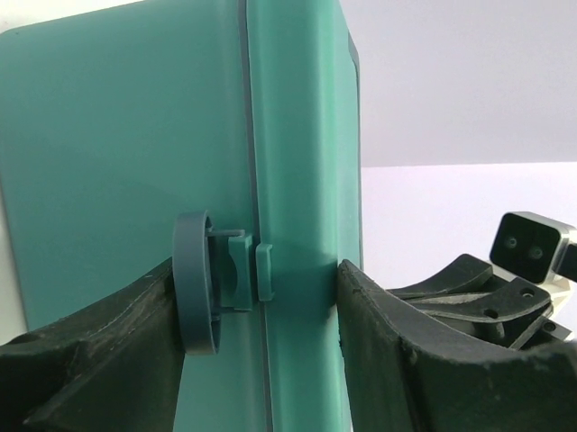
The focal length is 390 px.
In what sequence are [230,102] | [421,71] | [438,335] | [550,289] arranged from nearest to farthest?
[438,335] < [230,102] < [550,289] < [421,71]

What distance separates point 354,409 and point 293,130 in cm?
8.9

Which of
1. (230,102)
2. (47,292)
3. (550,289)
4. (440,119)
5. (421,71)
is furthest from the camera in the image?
(440,119)

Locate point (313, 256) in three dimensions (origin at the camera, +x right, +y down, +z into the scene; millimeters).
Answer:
(9, 15, 141)

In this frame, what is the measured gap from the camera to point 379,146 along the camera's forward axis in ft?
2.99

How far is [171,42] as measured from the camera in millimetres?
143

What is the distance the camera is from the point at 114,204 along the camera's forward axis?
0.517 ft

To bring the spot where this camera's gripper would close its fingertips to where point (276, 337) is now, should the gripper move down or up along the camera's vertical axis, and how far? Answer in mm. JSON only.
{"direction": "down", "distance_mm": 28}

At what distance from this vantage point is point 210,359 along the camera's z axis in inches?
6.03

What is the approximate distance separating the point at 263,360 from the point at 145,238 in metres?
0.07

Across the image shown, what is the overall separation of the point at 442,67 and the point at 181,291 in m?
0.69

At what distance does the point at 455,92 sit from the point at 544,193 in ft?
1.22

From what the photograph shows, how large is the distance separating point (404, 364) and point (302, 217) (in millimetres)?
79

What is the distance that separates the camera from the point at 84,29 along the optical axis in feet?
0.50

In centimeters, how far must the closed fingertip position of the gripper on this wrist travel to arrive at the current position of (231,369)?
4.5

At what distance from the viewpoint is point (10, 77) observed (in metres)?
0.16

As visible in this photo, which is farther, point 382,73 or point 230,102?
point 382,73

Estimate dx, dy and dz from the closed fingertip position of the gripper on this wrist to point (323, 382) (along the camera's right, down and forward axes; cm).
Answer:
(2.3, 4.6, 0.2)

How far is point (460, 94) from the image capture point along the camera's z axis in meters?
0.74

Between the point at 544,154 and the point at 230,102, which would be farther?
the point at 544,154

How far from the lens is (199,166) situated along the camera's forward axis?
0.15 meters

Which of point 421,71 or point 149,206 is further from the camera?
point 421,71

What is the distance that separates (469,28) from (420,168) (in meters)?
0.43

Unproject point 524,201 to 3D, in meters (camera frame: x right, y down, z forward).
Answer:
(0.543, -0.034, 0.914)

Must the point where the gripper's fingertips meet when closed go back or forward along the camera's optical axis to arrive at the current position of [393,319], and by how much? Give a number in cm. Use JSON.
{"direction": "back", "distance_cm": 6.2}

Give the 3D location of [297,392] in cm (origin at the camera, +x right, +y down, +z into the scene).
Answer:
(0.4, 6.9, 15.2)

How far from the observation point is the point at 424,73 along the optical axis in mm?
696
